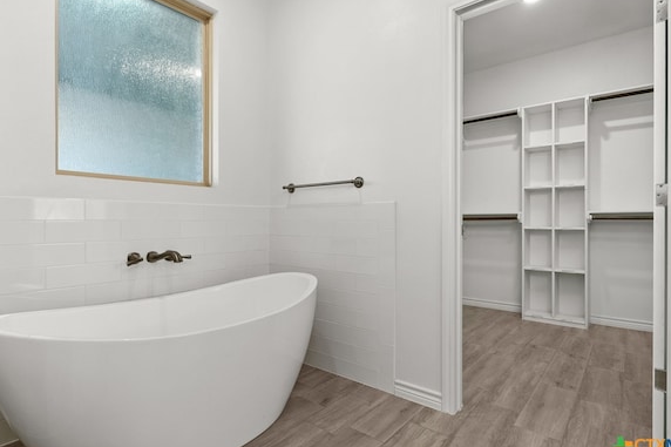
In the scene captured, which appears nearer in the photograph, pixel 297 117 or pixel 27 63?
pixel 27 63

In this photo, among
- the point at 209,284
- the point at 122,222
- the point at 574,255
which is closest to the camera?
the point at 122,222

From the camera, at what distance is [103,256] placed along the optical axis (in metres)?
1.79

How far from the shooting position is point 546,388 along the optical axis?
6.53 feet

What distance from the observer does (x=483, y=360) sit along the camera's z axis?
2405 millimetres

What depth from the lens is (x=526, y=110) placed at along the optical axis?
133 inches

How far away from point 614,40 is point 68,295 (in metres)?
4.32

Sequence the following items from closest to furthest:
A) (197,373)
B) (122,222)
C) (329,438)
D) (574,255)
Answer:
(197,373) < (329,438) < (122,222) < (574,255)

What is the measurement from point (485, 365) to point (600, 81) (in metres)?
2.65

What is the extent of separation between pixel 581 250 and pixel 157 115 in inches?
140

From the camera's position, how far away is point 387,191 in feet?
6.56

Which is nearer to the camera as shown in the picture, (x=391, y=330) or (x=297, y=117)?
(x=391, y=330)

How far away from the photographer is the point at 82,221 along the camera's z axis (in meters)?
1.72

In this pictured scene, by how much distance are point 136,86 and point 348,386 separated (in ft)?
6.95

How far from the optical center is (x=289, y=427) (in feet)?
5.34

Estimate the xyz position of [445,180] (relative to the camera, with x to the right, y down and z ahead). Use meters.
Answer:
(0.54, -0.22, 1.77)

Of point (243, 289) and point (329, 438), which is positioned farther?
point (243, 289)

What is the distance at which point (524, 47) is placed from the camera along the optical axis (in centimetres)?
329

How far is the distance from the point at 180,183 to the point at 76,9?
3.24 ft

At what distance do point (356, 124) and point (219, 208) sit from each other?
3.33ft

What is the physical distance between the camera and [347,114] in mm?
2180

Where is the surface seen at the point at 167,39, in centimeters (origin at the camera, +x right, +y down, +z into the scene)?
(-105, -115, 222)

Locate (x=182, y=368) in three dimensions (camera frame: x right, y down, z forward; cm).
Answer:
(-51, 49, 121)
